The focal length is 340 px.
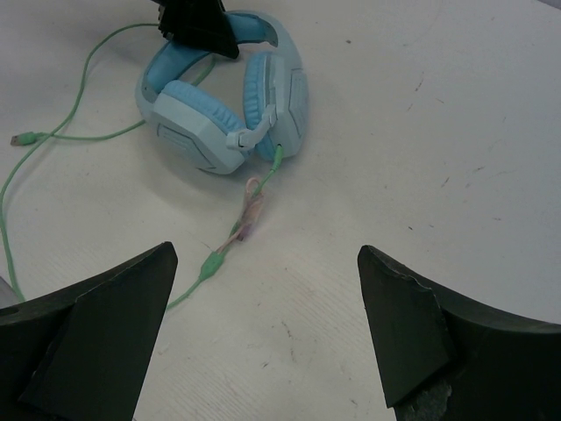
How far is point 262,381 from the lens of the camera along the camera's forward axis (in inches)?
11.98

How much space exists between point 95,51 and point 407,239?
0.470 metres

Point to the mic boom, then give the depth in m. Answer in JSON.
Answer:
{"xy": [255, 134], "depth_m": 0.298}

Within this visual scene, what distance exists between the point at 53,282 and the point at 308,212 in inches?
10.69

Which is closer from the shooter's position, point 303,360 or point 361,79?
point 303,360

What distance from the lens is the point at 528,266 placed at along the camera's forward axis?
33.3cm

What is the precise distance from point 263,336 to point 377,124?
267mm

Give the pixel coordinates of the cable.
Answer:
(209, 264)

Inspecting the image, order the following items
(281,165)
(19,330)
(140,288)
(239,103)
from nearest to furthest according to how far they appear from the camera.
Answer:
1. (19,330)
2. (140,288)
3. (281,165)
4. (239,103)

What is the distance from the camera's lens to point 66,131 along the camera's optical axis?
0.416 meters

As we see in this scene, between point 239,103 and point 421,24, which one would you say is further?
point 421,24

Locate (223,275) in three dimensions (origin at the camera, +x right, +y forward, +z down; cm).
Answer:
(-5.7, 34.1, 6.0)

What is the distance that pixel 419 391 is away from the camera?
0.087 meters

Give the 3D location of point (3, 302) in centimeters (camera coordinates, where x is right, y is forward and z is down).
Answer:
(-27.8, 34.0, 8.7)

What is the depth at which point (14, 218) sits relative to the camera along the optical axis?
37.4 cm

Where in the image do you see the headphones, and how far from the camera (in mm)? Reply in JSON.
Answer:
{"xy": [195, 128], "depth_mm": 300}

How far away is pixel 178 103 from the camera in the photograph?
308mm

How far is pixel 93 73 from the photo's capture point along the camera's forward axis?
0.449 m

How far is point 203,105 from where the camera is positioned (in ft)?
0.999

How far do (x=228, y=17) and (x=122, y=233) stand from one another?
0.271 metres
